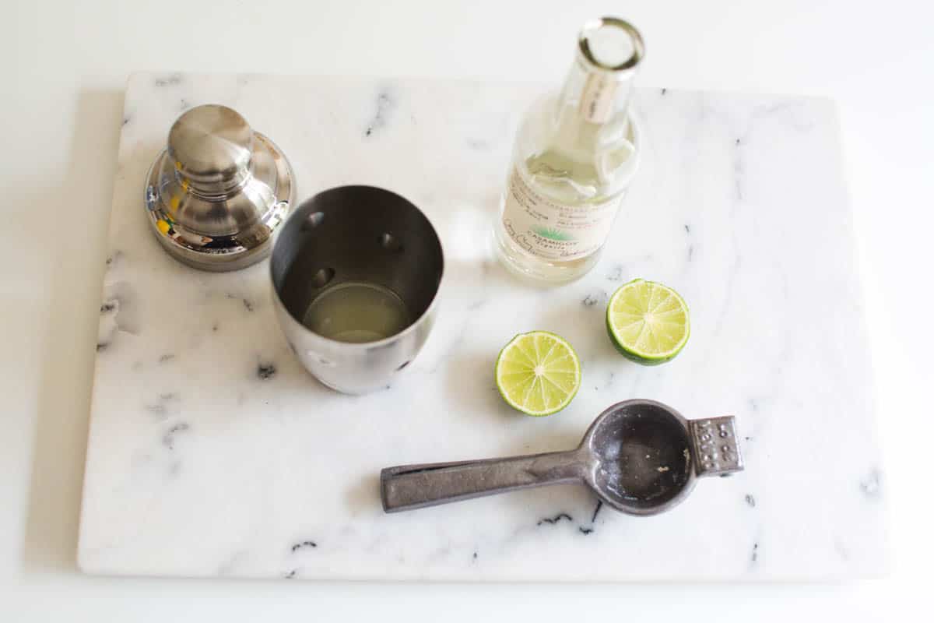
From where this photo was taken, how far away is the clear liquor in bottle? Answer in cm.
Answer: 72
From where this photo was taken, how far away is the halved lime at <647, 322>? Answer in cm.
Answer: 76
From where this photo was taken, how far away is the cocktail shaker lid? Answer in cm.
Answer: 74
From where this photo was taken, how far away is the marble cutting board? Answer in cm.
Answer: 75
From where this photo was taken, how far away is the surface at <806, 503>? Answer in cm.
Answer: 77
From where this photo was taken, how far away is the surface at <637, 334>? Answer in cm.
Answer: 76
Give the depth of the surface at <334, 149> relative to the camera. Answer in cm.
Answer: 81
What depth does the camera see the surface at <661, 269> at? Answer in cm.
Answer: 80
